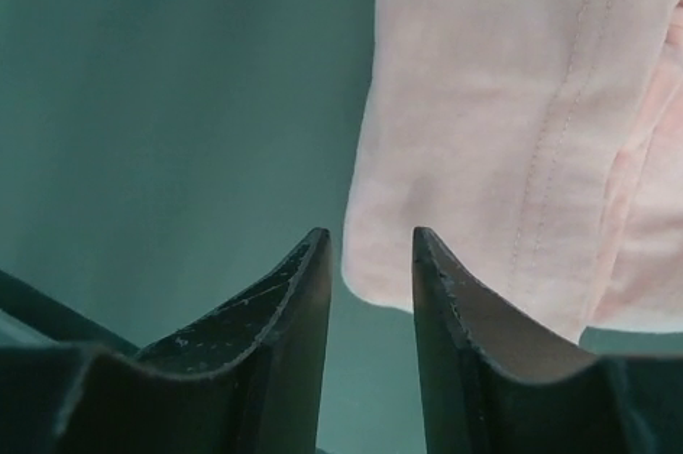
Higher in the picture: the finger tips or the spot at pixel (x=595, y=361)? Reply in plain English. In the picture, the finger tips appear higher than the spot at pixel (x=595, y=361).
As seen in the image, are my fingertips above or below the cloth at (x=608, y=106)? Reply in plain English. In the image, the fingertips are below the cloth at (x=608, y=106).
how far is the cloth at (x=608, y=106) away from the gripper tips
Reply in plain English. From the end effector fingertips to the cloth at (x=608, y=106) it is 7.8 cm.
